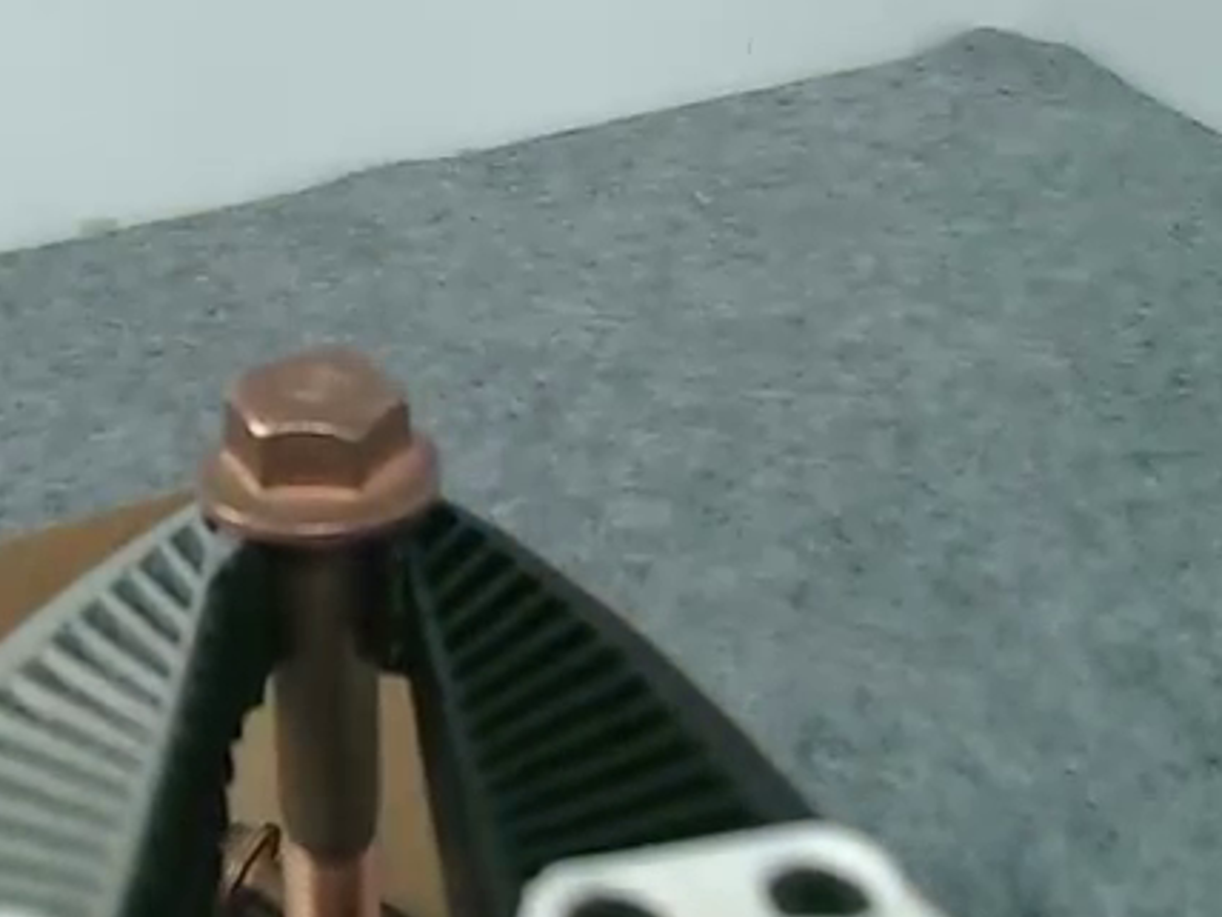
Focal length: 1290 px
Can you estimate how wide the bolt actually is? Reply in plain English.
2 centimeters
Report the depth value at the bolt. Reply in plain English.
That's 10 centimeters.
